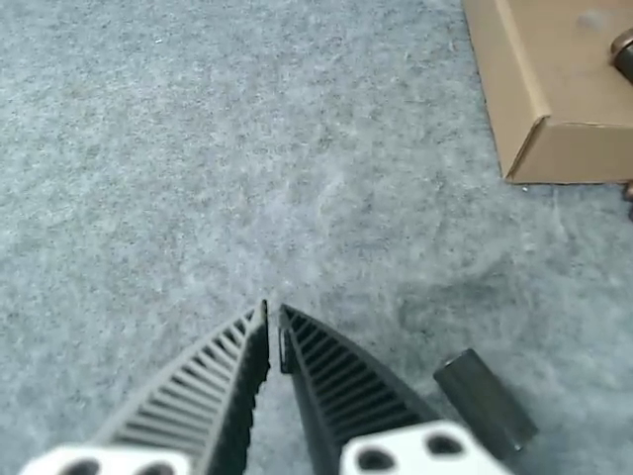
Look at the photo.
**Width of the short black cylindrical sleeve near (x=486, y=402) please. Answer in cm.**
2 cm wide.

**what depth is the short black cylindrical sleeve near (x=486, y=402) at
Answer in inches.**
6 in from the camera.

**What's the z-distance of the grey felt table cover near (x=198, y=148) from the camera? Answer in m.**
The grey felt table cover near (x=198, y=148) sits about 0.22 m away.

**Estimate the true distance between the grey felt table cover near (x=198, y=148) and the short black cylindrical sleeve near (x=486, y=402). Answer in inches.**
Around 7 in.

